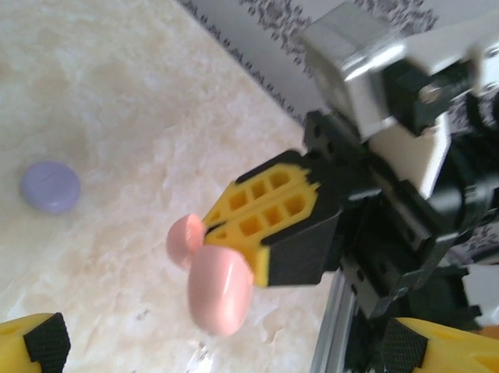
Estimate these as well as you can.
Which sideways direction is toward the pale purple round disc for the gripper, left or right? left
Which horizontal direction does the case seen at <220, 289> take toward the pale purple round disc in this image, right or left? left
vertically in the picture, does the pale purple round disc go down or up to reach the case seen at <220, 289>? down
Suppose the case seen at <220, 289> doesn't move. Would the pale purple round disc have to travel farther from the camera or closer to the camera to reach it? closer
